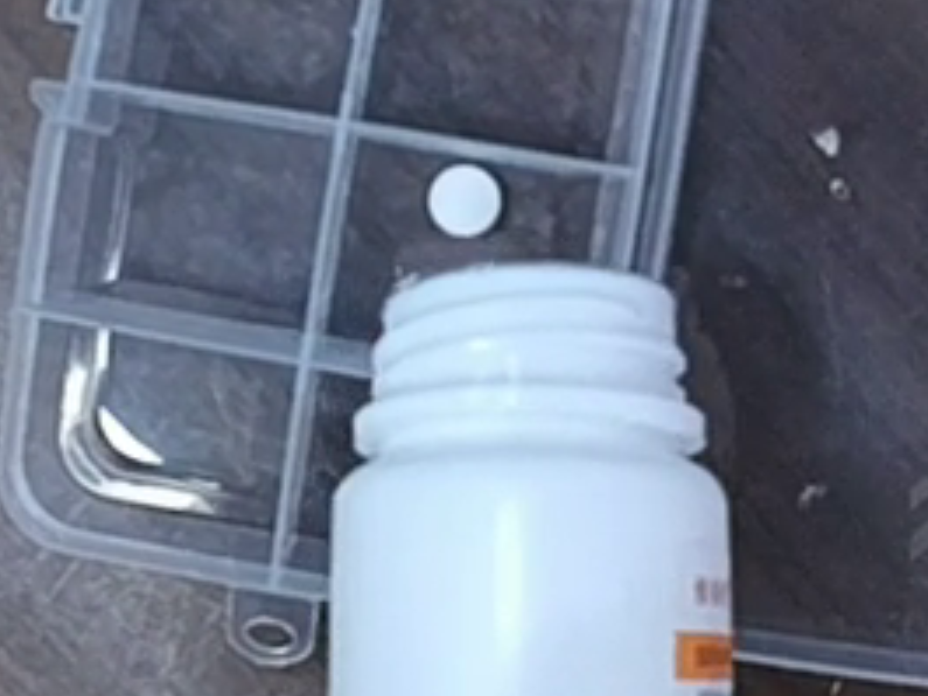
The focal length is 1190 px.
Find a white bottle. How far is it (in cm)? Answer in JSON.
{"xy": [530, 533], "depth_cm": 8.1}
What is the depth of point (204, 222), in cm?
13.6
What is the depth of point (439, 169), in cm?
13.8
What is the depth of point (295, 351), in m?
0.13
